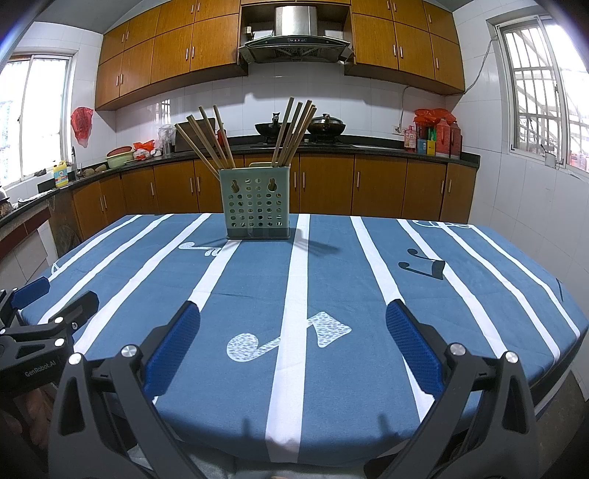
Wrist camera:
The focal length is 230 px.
**Question:** Tell me how far into the scene the surface at [390, 409] sits, measured from the camera. Round it. Answer in a sentence.
**Answer:** From the lens, the surface at [390, 409] is about 6 inches away.

**Question:** i need the depth for the surface at [439, 186]
Round it. Answer in a sentence.
**Answer:** The range from the camera to the surface at [439, 186] is 59 inches.

**Question:** Kindly provide the distance between the surface at [293, 410] and the surface at [289, 237]. Round it. Answer in a sentence.
**Answer:** The surface at [293, 410] and the surface at [289, 237] sit about 13 inches from each other.

**Question:** Compare the surface at [163, 253] with the surface at [186, 371]: which one is closer to the camera? Answer in a sentence.
**Answer:** Of the surface at [186, 371] and the surface at [163, 253], the one nearer the lens is the surface at [186, 371].

**Question:** What's the depth to the surface at [293, 410]? Round it. Answer in a sentence.
**Answer:** The z-distance from the camera to the surface at [293, 410] is 6 inches.

